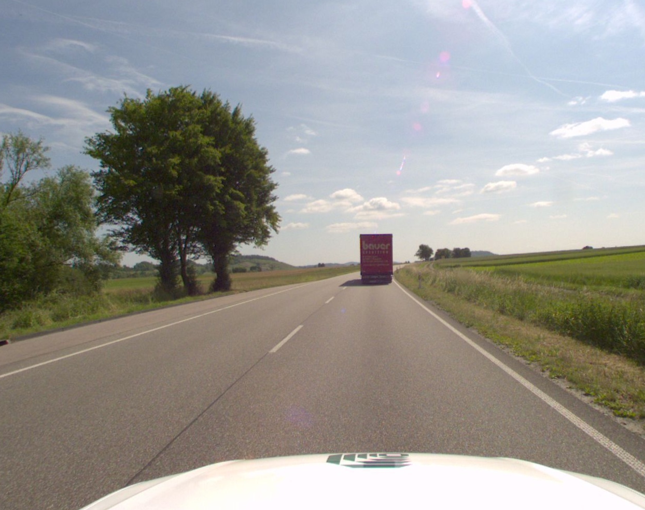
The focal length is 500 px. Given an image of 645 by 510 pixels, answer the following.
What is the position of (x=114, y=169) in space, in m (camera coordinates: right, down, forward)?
(-10.69, -4.37, 27.15)

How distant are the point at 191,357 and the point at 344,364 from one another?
2877mm

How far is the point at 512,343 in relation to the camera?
936 cm

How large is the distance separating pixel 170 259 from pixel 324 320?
19.8 metres

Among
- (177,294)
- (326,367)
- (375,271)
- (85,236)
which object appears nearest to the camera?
(326,367)

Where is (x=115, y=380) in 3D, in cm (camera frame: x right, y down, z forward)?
(-288, 174, 731)

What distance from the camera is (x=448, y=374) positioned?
6861 millimetres

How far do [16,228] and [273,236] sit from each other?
58.0ft

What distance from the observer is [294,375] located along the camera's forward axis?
7093 mm

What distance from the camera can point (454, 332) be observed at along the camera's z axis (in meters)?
11.0

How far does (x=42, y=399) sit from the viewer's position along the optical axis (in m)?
6.46

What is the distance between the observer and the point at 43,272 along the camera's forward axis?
42.8 metres

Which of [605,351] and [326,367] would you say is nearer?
[326,367]

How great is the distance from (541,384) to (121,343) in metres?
8.81

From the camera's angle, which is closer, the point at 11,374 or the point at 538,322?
the point at 11,374

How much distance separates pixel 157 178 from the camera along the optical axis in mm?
29095

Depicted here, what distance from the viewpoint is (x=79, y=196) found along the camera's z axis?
3912cm

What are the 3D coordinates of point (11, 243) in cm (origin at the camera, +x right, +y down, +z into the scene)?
(-1665, -57, 2859)

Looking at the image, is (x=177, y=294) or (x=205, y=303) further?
(x=177, y=294)

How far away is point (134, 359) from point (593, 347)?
817 centimetres

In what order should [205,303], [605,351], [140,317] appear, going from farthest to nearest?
[205,303]
[140,317]
[605,351]

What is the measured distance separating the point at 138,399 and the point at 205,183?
24084 millimetres

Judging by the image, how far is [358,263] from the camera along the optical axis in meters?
38.4
